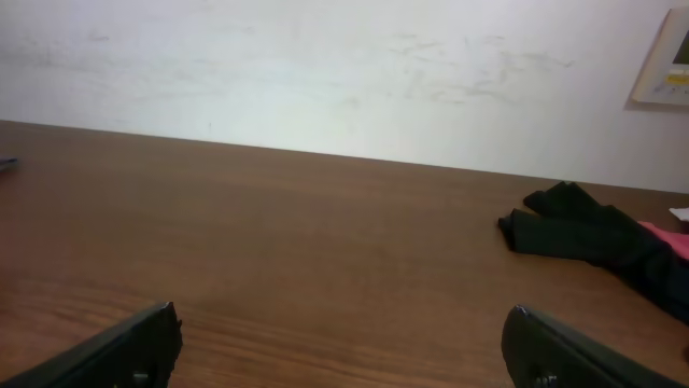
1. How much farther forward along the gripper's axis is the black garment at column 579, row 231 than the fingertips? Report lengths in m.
0.286 m
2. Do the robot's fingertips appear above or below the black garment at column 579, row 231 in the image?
below
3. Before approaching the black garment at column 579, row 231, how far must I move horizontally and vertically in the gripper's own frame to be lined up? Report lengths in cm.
28.1 cm to the right and 14.1 cm down
